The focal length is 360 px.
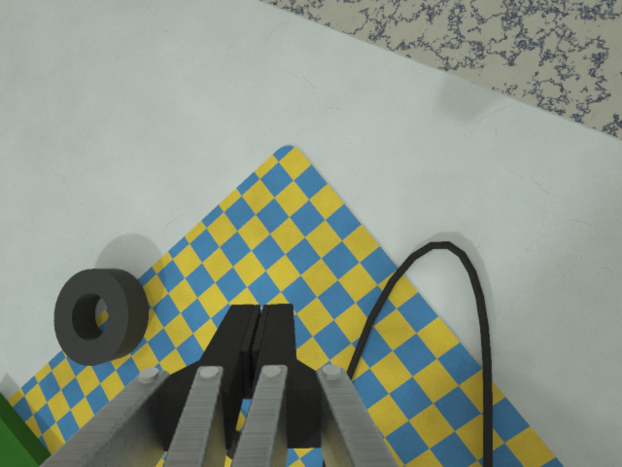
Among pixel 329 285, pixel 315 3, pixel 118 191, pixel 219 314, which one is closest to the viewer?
pixel 329 285

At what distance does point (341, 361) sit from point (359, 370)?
0.011 m

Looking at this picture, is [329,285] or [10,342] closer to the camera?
[329,285]

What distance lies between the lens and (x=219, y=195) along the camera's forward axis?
25.1 centimetres

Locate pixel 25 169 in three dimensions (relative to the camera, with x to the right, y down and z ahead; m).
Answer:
(-0.243, -0.054, 0.309)

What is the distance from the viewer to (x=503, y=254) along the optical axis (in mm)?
196

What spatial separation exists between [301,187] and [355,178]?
35 mm

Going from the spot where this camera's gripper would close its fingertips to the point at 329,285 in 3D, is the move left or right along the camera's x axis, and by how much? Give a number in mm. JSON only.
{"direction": "right", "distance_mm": 30}

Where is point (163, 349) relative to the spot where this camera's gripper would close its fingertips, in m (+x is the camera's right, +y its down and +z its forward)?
(-0.084, 0.045, 0.112)

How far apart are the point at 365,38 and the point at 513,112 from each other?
2.854ft

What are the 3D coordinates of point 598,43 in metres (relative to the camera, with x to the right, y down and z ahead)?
(0.627, -0.415, 0.792)

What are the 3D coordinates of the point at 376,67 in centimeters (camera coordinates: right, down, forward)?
(4.1, -10.4, 22.7)

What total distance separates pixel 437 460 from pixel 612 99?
2.992 ft

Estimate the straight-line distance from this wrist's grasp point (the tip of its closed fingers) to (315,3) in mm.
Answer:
1093

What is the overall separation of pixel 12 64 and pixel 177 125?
0.195 m

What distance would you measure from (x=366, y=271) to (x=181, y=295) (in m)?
0.130

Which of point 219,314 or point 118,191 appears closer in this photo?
point 219,314

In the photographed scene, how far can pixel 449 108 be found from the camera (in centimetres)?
21.2

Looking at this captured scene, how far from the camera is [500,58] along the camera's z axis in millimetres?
848

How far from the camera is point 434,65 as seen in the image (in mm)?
891

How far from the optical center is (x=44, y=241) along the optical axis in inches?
11.62

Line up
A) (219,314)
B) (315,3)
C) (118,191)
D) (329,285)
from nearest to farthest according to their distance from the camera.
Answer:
(329,285), (219,314), (118,191), (315,3)

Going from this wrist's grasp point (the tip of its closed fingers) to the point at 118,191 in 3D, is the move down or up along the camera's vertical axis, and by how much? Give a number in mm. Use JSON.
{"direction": "up", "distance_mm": 67}

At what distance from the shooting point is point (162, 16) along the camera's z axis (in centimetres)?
28.1

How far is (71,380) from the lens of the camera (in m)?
0.272

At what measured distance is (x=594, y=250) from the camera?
7.26 inches
